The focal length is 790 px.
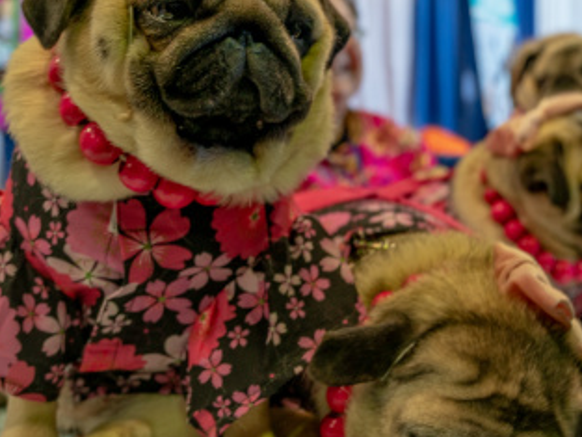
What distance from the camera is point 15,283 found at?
1.01m

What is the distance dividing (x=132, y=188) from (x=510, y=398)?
49 cm

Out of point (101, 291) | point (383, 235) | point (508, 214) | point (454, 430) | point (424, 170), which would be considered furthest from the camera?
point (424, 170)

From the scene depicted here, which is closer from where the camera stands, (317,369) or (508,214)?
(317,369)

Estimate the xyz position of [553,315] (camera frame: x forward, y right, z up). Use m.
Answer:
(0.91, 0.31, -0.11)

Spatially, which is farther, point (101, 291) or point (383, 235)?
point (383, 235)

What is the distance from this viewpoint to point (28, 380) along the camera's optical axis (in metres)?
1.00

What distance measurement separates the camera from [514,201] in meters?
1.66

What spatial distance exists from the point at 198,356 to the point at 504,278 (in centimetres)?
39

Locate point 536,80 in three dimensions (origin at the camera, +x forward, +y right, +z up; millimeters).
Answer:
(2377, 760, 426)

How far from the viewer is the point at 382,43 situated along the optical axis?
478 centimetres

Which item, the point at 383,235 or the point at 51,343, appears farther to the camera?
the point at 383,235

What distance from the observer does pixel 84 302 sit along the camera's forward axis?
3.40 ft

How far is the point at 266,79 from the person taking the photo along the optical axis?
2.75ft

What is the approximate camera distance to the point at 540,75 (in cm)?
237

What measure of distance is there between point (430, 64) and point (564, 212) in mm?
3671

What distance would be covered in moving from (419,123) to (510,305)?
423 cm

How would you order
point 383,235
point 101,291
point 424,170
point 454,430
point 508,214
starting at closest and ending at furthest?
point 454,430, point 101,291, point 383,235, point 508,214, point 424,170

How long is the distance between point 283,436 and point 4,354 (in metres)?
0.37

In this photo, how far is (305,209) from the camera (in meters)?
1.49

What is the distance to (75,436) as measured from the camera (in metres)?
1.18

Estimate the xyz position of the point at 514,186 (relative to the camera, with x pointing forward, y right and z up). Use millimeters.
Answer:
(1655, 477, 67)

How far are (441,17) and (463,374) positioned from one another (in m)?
4.54
